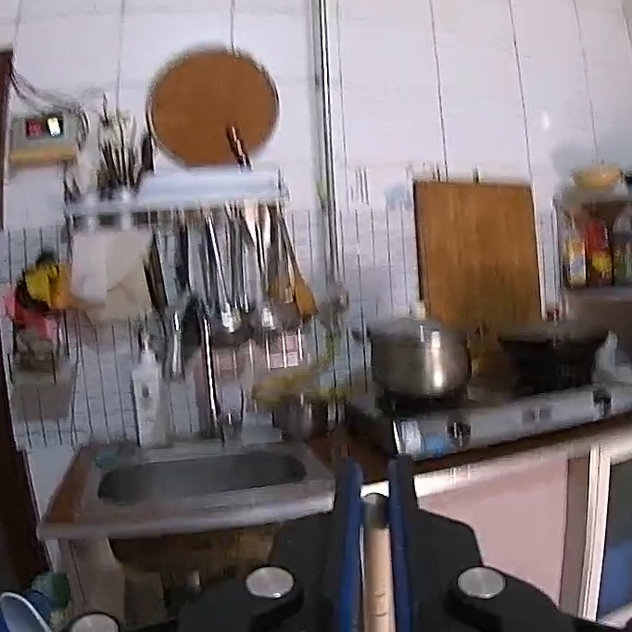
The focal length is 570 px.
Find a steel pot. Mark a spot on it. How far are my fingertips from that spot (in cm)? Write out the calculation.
Where the fingertips would meet: pixel (375, 480), depth ≈ 12.9 cm
Steel pot: pixel (417, 360), depth ≈ 129.9 cm
Forward = object depth - fingertip depth = 129.9 - 12.9 = 117.0 cm
Right of the fingertips ≈ 10.5 cm
Down from the fingertips ≈ 5.0 cm
Distance = √(forward² + right² + down²) = √(117.0² + 10.5² + 5.0²) = 117.6 cm
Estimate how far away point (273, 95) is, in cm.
152.2
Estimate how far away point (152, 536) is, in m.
1.009
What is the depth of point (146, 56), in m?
1.406
